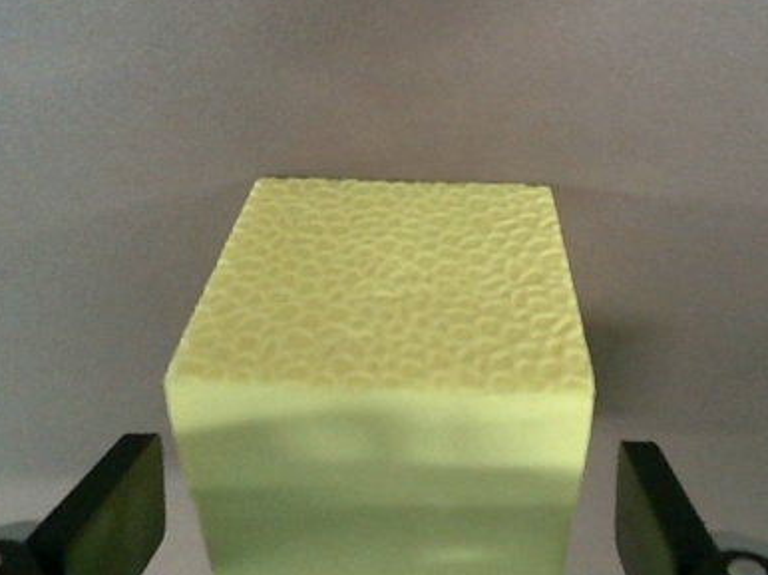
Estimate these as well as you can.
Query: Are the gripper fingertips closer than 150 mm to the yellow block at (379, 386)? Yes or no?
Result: yes
